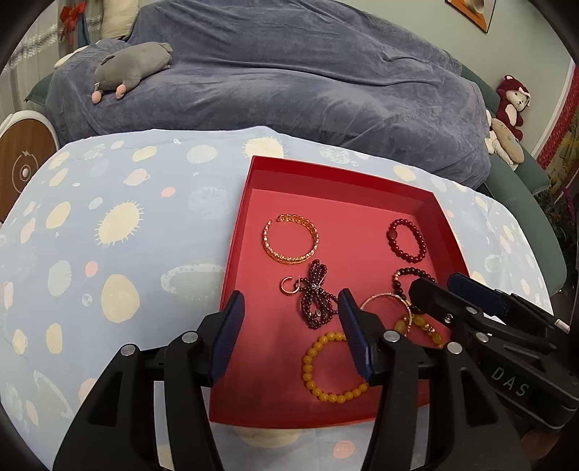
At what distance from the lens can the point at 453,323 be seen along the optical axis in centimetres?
8.8

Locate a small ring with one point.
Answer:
(283, 286)

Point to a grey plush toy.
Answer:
(134, 69)

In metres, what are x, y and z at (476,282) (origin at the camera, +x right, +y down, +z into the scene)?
(0.146, 0.037, 0.127)

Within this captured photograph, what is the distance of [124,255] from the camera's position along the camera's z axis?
182mm

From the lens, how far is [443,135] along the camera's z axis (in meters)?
0.761

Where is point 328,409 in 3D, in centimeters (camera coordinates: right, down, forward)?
(3.0, 13.9, 13.5)

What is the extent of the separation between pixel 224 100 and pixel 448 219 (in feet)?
2.363

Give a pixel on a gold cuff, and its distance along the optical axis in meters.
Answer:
[290, 259], 0.208 meters

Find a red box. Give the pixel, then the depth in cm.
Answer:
(326,174), 24.7 cm

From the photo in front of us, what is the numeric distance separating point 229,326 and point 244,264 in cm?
11.2

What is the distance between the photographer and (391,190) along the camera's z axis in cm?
26.0

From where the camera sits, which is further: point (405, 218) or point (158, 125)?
point (158, 125)

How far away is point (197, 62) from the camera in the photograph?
0.800 m

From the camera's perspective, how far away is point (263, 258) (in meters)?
0.211

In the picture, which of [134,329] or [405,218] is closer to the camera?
[134,329]

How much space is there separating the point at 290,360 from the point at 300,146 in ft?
1.014

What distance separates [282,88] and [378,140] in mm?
403

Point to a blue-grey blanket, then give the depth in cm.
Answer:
(290,72), 78.3 cm

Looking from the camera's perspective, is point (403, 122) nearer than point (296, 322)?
No

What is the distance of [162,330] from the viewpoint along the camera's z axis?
0.151 m

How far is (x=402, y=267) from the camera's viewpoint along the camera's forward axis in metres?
0.226

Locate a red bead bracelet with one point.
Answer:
(420, 239)
